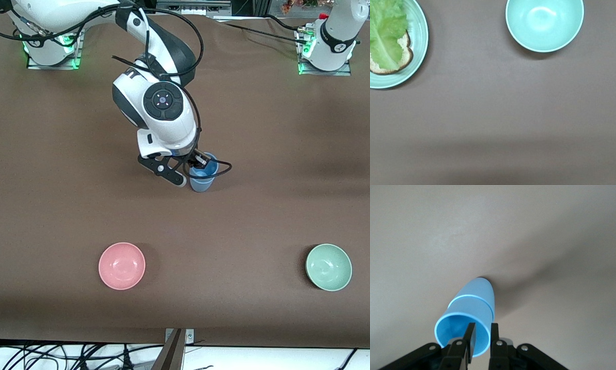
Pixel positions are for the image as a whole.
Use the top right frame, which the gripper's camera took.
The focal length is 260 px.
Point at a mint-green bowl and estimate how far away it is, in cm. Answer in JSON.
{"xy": [544, 12], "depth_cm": 48.4}
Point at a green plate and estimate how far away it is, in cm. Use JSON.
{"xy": [417, 16], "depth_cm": 49.3}
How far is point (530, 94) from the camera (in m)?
0.513
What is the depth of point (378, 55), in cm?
47.4
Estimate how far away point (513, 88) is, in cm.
51.3
